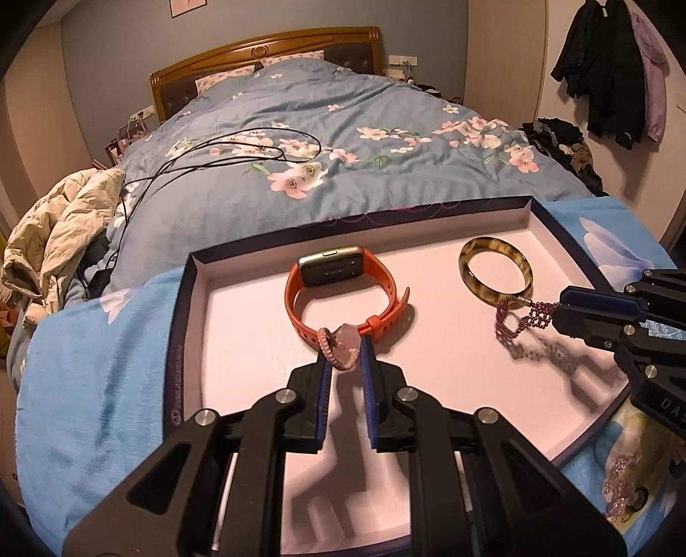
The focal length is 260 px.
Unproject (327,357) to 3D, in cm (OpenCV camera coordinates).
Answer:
(-0.7, 3.4, 10.5)

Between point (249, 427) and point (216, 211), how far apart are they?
1.161 feet

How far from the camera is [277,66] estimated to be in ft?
4.21

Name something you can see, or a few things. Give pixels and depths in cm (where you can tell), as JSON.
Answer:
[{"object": "orange watch", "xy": [339, 291], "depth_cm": 17.4}, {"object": "pale heart stone", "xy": [343, 347], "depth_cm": 12.5}, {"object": "blue floral duvet", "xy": [343, 129], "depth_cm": 70.7}, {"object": "cream jacket", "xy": [64, 223]}, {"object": "loose black cable", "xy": [240, 150]}, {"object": "shallow white tray", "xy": [240, 317], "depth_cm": 16.4}]

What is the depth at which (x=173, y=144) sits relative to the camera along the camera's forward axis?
58.8 cm

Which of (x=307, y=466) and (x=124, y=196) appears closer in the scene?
(x=307, y=466)

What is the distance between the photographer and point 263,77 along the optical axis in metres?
1.22

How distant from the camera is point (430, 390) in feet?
0.42

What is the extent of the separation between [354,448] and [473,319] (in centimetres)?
10.6

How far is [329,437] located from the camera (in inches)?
4.53

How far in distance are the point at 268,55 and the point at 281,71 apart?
1.345 ft

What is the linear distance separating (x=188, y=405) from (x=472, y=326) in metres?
0.17

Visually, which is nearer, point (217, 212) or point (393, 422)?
point (393, 422)

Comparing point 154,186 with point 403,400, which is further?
point 154,186

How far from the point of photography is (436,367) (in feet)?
0.45

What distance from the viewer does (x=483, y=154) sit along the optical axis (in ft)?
1.82

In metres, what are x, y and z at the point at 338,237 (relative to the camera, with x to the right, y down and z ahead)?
(-0.004, -0.028, 0.185)

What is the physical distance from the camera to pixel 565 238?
168 millimetres
